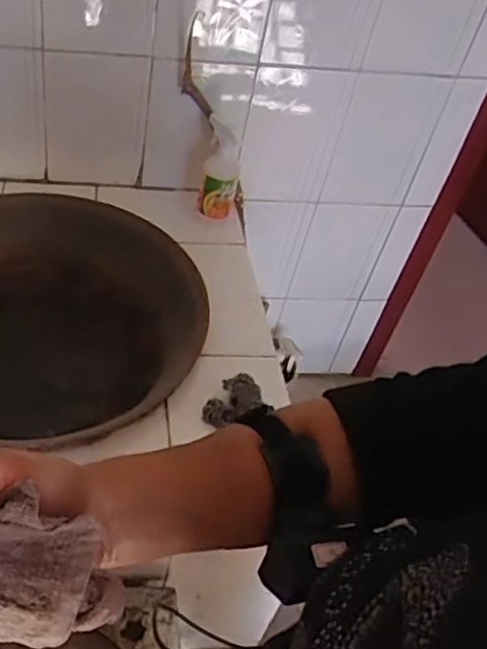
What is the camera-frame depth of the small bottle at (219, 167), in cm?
123.6
